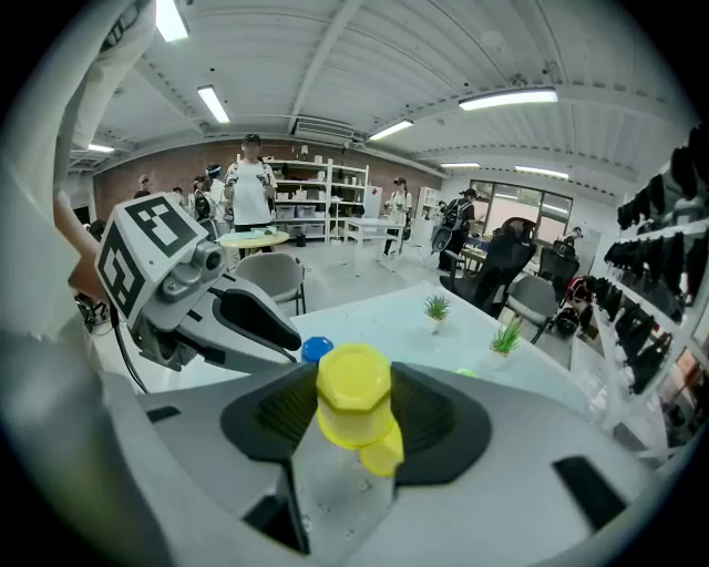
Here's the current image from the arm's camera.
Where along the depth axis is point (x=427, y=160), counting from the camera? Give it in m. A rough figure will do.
4.40 m
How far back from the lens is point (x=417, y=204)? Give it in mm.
5068 mm
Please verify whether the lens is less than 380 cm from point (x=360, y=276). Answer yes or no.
yes
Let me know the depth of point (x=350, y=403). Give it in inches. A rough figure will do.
3 in
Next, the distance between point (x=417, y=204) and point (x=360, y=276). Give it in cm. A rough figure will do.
405 cm
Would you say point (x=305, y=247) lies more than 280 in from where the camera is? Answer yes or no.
no
